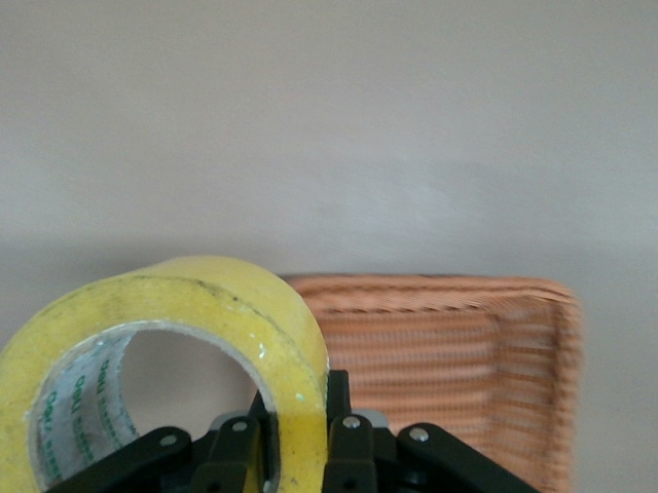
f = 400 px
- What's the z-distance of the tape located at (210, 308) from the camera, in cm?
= 11.7
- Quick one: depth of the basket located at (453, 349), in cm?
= 34.8
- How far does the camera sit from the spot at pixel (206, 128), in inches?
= 12.3
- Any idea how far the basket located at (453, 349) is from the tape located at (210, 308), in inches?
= 11.1
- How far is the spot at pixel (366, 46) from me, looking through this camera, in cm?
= 33.1
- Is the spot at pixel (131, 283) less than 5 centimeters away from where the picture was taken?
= No
